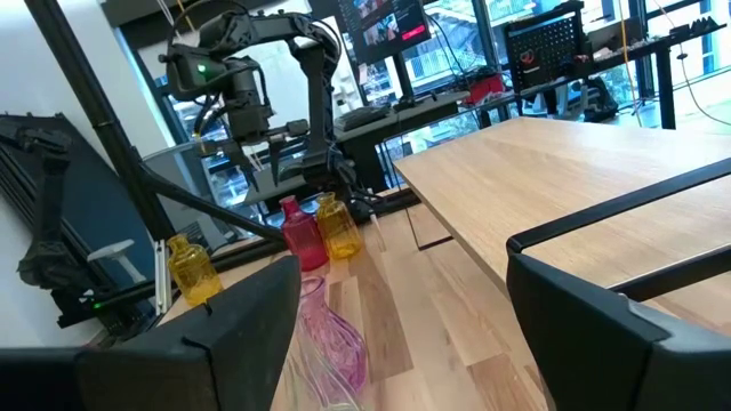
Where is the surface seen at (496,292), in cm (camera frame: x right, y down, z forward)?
(13.8, 9.7, 41.7)

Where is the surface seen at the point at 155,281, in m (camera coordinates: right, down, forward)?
(-0.466, 0.161, 0.788)

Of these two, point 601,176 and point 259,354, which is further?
point 601,176

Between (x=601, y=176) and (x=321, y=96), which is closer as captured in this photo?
(x=601, y=176)

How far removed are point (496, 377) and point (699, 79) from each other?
3.96 metres

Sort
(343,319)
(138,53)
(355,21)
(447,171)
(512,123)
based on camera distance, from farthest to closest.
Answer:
(138,53) → (355,21) → (512,123) → (343,319) → (447,171)

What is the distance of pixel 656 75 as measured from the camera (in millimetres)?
2925

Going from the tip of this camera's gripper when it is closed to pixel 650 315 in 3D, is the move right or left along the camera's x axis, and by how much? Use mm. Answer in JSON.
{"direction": "right", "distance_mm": 40}

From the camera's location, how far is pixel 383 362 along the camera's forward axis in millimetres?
372

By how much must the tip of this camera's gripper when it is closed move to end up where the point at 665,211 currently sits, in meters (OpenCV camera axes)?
(0.140, -0.016, 0.080)

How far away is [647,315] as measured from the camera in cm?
6.8

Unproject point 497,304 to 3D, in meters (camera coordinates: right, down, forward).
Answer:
(0.133, 0.105, 0.397)

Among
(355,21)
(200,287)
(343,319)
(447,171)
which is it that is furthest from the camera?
(355,21)

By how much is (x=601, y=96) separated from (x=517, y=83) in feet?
4.98

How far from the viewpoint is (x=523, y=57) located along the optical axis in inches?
91.39

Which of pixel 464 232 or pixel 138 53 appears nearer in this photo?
pixel 464 232

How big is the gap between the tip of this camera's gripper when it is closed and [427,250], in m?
0.47

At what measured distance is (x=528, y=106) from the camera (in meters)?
3.19

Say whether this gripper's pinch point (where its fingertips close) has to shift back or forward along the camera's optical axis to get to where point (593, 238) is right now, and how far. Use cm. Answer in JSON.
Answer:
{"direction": "forward", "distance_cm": 7.9}

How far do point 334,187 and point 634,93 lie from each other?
3.55 meters

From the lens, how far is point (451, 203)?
0.988ft

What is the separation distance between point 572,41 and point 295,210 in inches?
94.65

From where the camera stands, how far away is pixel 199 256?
631mm

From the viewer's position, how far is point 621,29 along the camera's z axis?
2484 millimetres

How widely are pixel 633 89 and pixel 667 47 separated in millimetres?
642

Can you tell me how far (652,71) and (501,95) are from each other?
151.7cm

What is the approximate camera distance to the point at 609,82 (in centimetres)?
333.2
